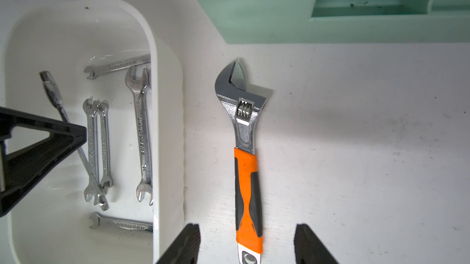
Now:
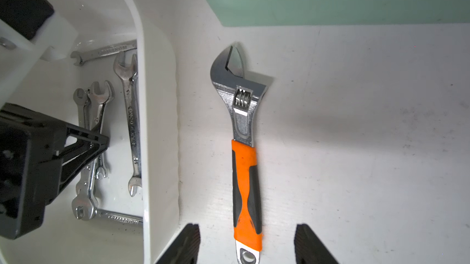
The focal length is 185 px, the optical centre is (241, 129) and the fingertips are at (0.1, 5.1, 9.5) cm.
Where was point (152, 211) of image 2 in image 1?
[161, 214]
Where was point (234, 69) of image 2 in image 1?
[237, 82]
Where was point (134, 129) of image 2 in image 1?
[143, 138]
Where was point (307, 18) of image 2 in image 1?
[303, 37]
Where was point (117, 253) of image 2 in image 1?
[124, 258]
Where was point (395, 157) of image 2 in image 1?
[386, 164]
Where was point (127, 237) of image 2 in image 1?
[134, 242]
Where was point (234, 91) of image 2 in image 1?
[237, 103]
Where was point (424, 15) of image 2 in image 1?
[407, 36]
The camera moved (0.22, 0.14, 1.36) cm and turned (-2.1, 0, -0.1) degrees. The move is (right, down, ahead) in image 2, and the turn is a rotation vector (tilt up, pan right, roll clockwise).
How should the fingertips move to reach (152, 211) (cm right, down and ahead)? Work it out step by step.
Match in image 1: (161, 214)
Lens distortion: small
With the camera's turn undone = (161, 214) rotated by (2.1, 0, 0.1) degrees = (162, 206)
Disparity in x = 162 - 152 = 10 px
Pixels from centre = 162 - 241 = -79 px
Depth = (focal length · move right - pixels from centre · move ahead) / disparity = (185 · 0.22 - (-79) · 1.36) / 10 = (40.7 - (-107.44)) / 10 = 148.14 / 10 = 14.8 cm
Right of the camera ≈ -7.1 cm
Down from the camera ≈ 6.1 cm
From the fingertips = (right, down, depth) - fingertips = (-7.1, 6.1, 14.8) - (0.1, 5.1, 9.5) = (-7.2, 1.0, 5.3) cm
Between the fingers? no
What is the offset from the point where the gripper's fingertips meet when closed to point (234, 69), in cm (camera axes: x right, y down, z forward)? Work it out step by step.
Match in image 1: (237, 82)
Lens distortion: small
With the camera's turn undone = (237, 82) rotated by (2.1, 0, 0.1) degrees = (237, 75)
Disparity in y = 75 - 69 = 6 px, too small to triangulate
Depth by eye ≈ 17.1 cm
Right of the camera ≈ -0.6 cm
Down from the camera ≈ -5.2 cm
From the fingertips = (right, down, depth) - fingertips = (-0.6, -5.2, 17.1) - (0.1, 5.1, 9.5) = (-0.7, -10.3, 7.6) cm
Between the fingers? no
